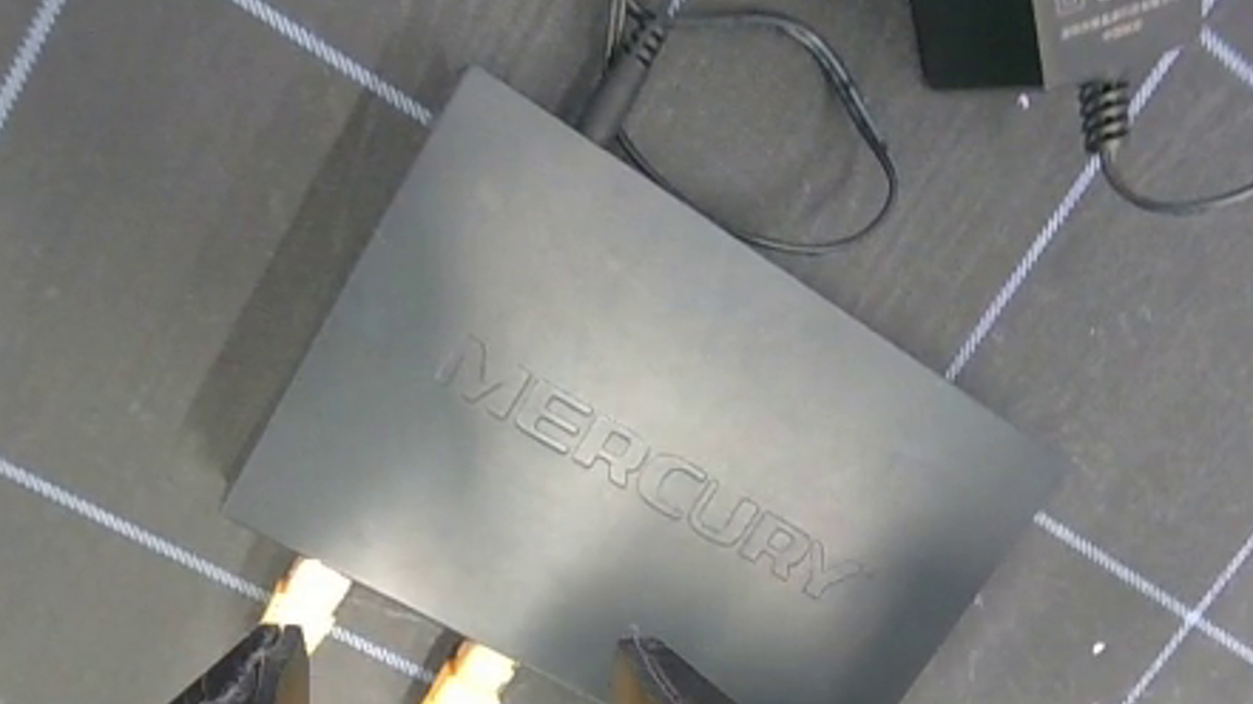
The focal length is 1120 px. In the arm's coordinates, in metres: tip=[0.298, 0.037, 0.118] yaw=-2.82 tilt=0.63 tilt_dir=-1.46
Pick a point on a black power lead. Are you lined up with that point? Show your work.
Black power lead: pixel (1109, 95)
Spot straight below the gripper: (401, 507)
Gap right in the image ≈ 0.132 m
Gap up in the image ≈ 0.080 m
Image right, in the arm's axes = (cos(yaw), sin(yaw)) = (cos(-2.82), sin(-2.82)) = (-0.949, -0.316)
Image up, in the arm's axes = (-sin(yaw), cos(yaw)) = (0.316, -0.949)
Move = gap right × image right + gap up × image up = 0.132 × (-0.949, -0.316) + 0.080 × (0.316, -0.949) = (-0.100, -0.118) m
Target = tip + move = (0.298, 0.037) + (-0.100, -0.118) = (0.198, -0.081) m
Distance to move = √((-0.100)² + (-0.118)²) = 0.155 m
Lined up (within 0.02 m)? 0.155 ≥ 0.02, so no
